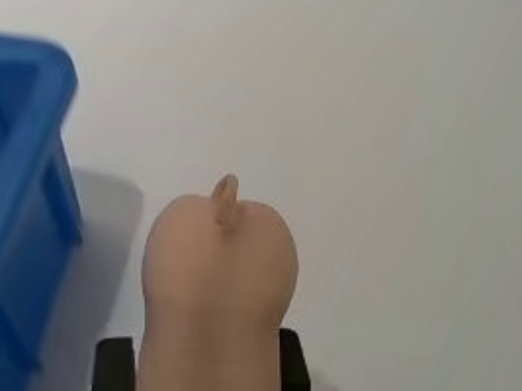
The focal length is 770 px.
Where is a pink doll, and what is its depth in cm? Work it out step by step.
Pixel: (216, 305)
Endpoints: (141, 346), (276, 353)
Size in pixels = sqrt((276 - 141)**2 + (353 - 346)**2) = 135 px
Physical size ~ 2.6 cm
Depth = focal length * physical size / size in pixels = 770 * 2.6 / 135 = 14.8 cm
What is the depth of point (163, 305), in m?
0.149
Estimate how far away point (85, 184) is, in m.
0.285
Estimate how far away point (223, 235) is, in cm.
14.9
